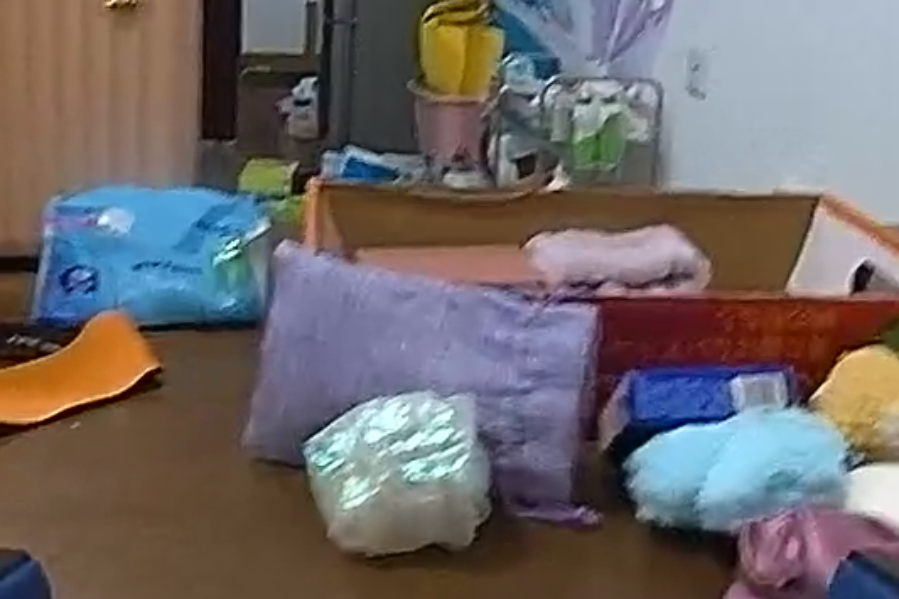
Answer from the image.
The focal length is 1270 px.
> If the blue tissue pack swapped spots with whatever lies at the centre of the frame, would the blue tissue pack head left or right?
Right.
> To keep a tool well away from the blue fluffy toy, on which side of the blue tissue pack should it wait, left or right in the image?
Left.
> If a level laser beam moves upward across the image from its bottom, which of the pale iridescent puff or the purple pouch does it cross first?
The pale iridescent puff.
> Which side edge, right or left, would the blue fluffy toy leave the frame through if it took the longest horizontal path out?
Left.
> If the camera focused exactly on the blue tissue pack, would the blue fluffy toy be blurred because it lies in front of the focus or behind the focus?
In front of the focus.
